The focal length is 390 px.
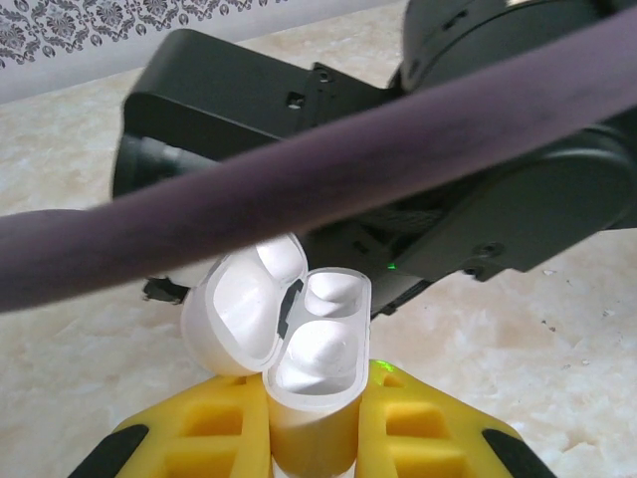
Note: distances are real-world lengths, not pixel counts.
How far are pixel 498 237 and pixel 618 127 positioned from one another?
32mm

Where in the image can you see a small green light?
(391,266)

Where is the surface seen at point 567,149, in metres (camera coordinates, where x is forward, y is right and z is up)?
(0.073, 0.048, 0.017)

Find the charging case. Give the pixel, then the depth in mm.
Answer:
(298, 339), 88 mm

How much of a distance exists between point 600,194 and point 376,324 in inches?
10.06

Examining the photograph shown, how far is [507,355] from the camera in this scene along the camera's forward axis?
1.003 feet

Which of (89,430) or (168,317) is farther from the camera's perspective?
(168,317)

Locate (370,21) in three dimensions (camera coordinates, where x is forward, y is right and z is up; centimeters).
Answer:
(61.3, 9.3, 34.8)

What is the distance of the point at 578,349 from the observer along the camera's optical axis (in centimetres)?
30.7

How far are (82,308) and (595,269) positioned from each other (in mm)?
456

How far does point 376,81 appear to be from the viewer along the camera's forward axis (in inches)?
20.43

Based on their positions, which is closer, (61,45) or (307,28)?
(61,45)

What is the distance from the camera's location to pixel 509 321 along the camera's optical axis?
32.2cm

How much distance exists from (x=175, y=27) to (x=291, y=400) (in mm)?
609

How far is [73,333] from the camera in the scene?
324 millimetres

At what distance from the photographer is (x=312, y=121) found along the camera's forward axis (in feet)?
0.402

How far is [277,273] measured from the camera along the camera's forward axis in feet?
0.345

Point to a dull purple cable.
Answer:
(298,179)

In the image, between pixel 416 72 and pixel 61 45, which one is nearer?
pixel 416 72

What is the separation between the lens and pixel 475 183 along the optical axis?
0.277ft

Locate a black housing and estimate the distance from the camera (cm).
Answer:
(249,100), 11.8 cm
